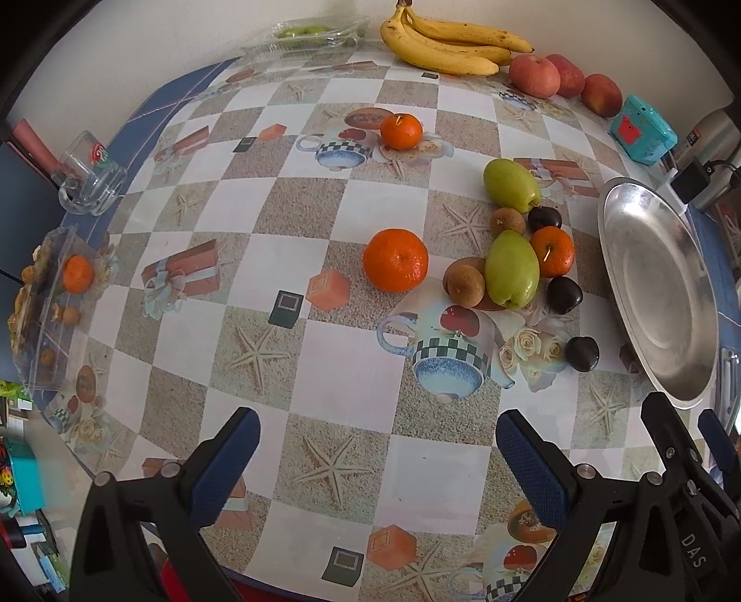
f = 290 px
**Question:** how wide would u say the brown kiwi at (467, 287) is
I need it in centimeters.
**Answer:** about 2.4 cm

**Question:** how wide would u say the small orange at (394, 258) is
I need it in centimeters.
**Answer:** about 4.0 cm

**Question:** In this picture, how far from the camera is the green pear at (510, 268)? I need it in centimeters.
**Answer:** about 15.5 cm

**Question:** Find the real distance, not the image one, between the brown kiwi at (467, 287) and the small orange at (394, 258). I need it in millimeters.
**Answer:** about 48 mm

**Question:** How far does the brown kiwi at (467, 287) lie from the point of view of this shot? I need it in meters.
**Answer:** about 0.167 m

